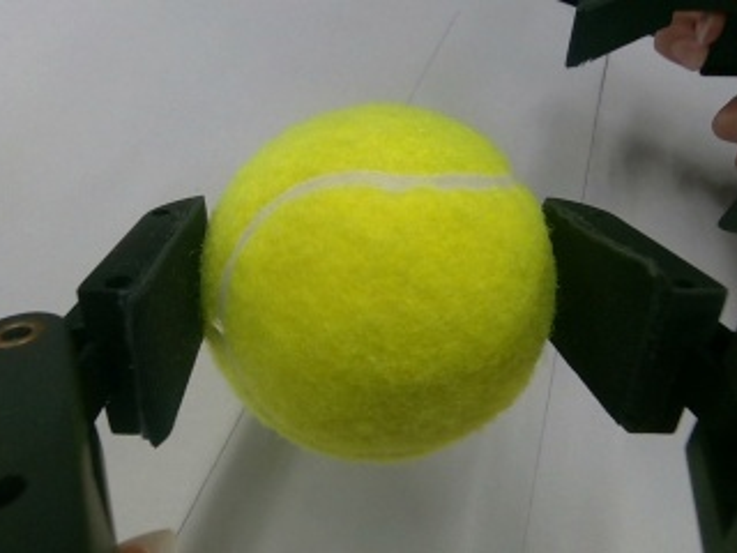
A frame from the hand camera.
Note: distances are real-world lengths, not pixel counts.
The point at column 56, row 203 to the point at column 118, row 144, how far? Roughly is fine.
4 centimetres.
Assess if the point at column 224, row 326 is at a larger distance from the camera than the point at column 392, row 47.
Nope.
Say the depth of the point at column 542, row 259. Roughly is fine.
7 centimetres.
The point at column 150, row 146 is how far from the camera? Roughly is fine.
19 centimetres.
